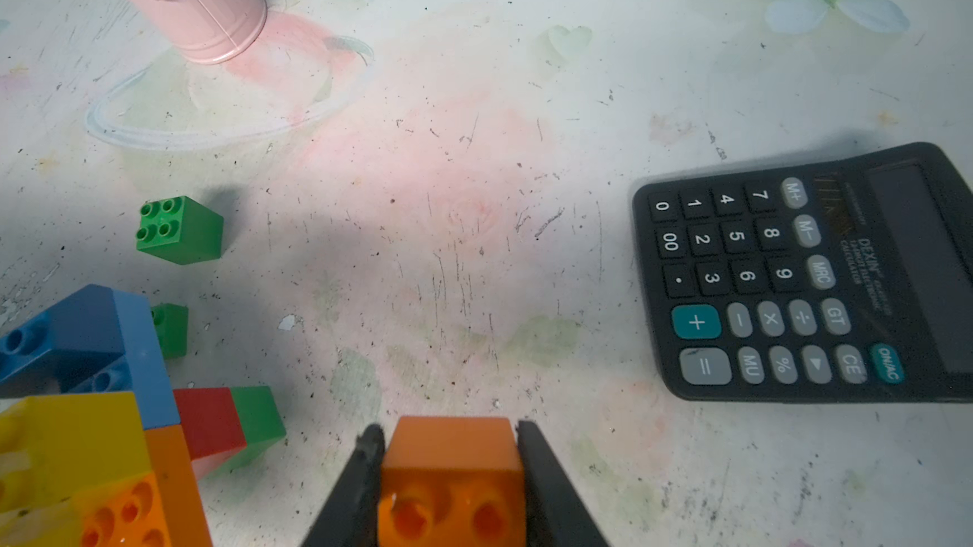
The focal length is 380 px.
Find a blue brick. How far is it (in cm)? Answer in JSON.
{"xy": [70, 341], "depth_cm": 14.7}
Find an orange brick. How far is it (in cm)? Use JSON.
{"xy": [453, 487], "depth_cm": 7.3}
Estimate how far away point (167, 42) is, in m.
0.378
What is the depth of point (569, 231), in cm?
25.6
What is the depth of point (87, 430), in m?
0.131
